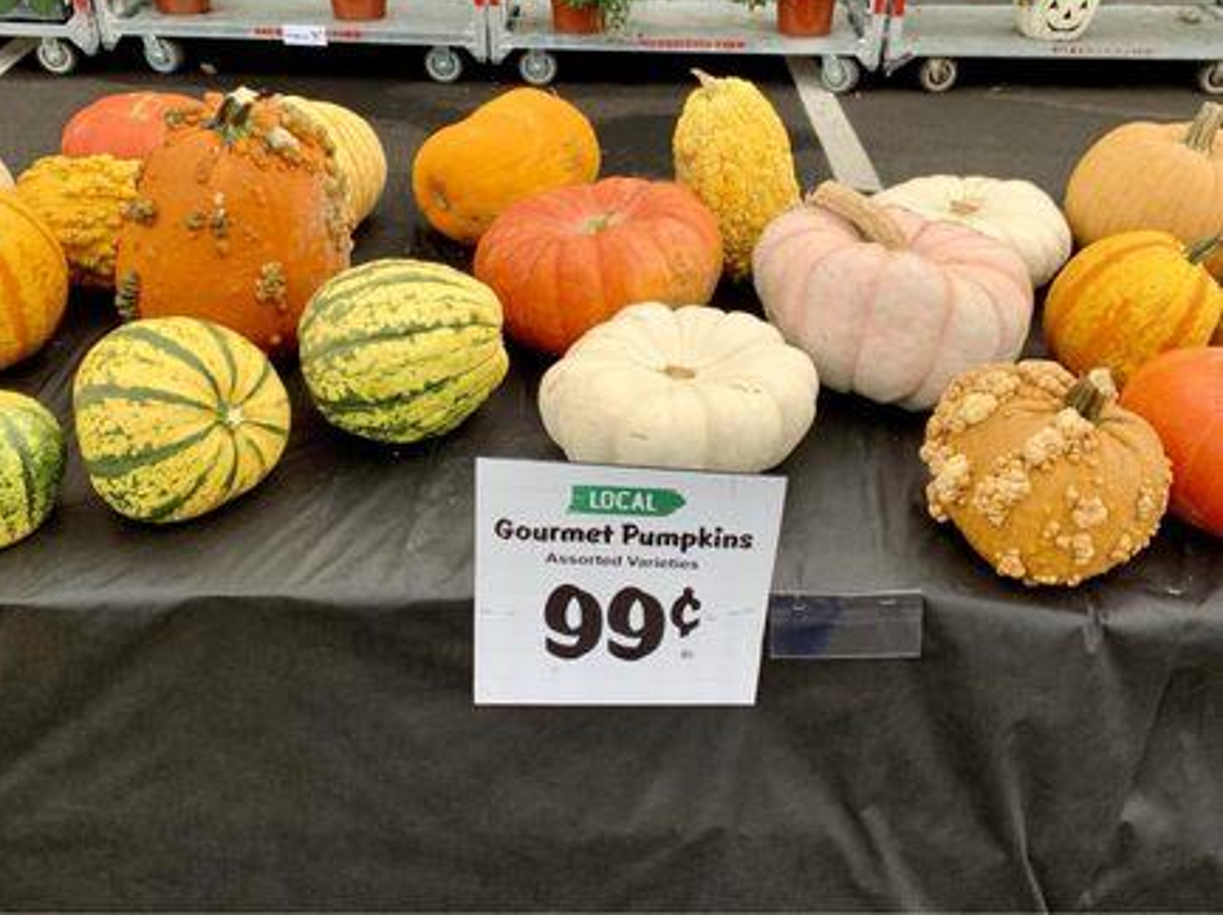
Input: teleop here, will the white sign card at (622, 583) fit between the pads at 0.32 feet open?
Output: No.
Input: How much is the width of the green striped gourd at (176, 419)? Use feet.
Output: Approximately 0.5 feet.
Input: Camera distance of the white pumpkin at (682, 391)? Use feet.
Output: Approximately 4.1 feet.
